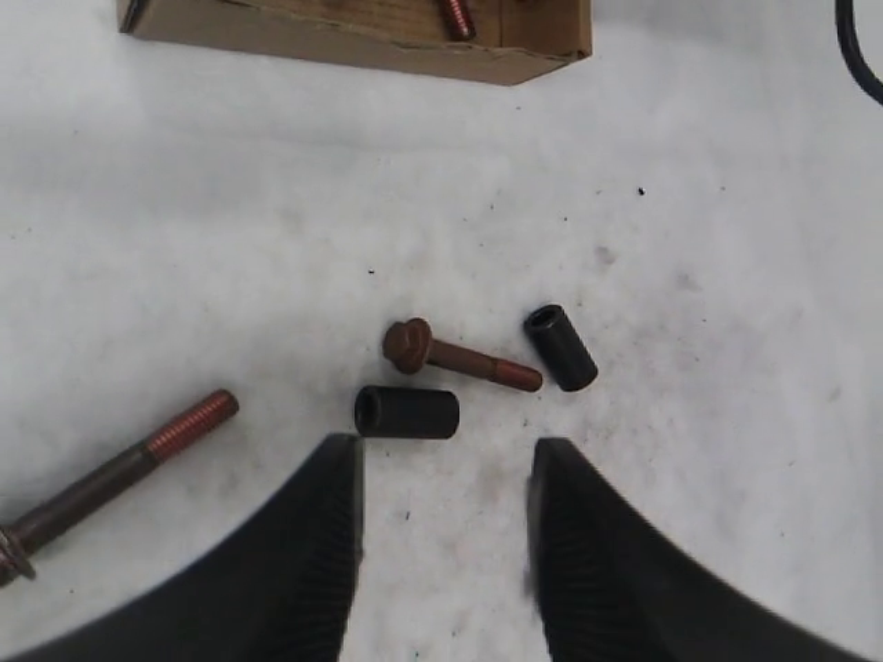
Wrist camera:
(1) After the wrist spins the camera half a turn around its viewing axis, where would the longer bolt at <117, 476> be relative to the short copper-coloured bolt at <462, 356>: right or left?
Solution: right
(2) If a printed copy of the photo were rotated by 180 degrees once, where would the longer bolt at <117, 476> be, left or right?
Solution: right
